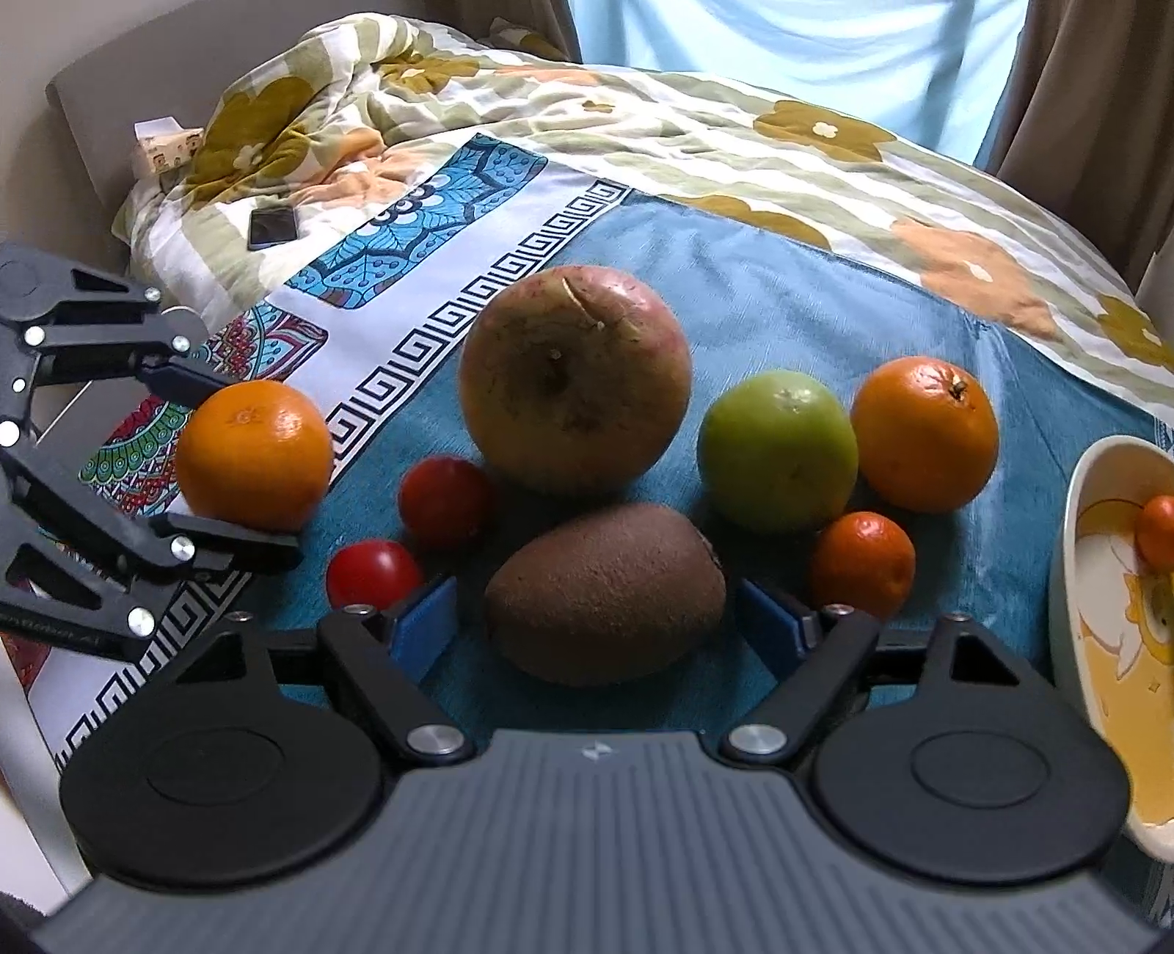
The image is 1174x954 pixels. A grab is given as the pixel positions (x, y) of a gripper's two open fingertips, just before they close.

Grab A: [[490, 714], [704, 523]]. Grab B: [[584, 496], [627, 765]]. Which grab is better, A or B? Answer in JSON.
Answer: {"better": "A", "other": "blocked"}

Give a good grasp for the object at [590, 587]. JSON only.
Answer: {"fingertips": [[459, 618], [743, 600]]}

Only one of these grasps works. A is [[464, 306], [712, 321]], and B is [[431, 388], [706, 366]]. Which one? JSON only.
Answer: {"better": "B", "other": "slips"}

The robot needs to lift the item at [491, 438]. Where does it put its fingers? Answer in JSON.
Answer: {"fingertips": [[446, 357], [712, 408]]}

